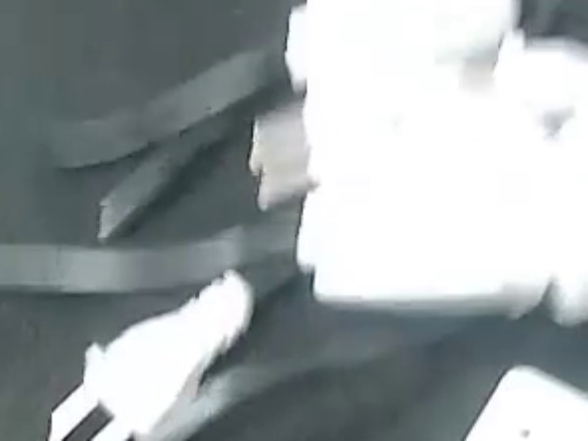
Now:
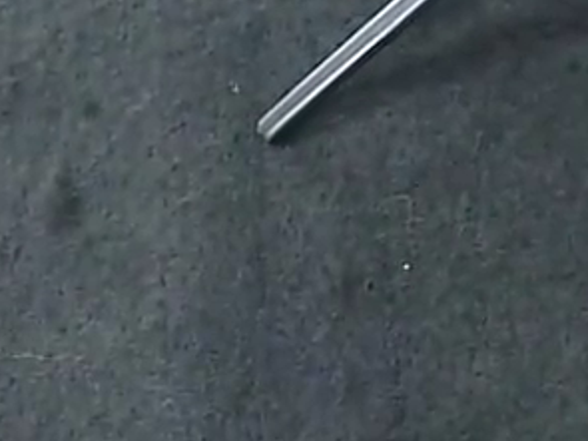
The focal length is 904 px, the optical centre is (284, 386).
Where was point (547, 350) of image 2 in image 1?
out of view
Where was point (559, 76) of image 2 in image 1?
out of view
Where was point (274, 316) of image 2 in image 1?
out of view
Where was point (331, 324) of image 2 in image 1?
out of view
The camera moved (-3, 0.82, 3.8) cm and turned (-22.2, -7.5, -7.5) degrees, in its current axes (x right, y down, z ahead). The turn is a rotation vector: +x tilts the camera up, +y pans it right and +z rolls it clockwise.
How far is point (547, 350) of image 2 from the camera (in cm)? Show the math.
Same point in image 1: out of view, so can't triangulate
Estimated depth ≈ 14.2 cm
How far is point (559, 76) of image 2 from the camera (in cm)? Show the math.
Same point in image 1: out of view, so can't triangulate
Estimated depth ≈ 14.9 cm
